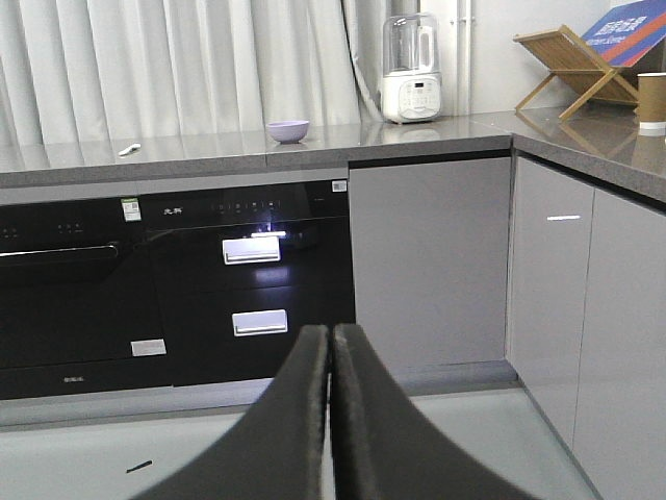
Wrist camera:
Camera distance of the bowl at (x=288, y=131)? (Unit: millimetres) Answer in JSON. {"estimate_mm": 1536}
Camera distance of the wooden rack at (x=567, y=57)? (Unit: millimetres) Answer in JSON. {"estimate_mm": 1659}
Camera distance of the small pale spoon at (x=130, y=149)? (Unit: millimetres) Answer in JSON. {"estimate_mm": 1639}
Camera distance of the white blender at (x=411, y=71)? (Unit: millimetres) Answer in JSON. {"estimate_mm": 1816}
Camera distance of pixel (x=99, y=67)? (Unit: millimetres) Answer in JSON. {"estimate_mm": 1919}
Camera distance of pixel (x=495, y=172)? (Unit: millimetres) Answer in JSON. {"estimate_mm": 1468}
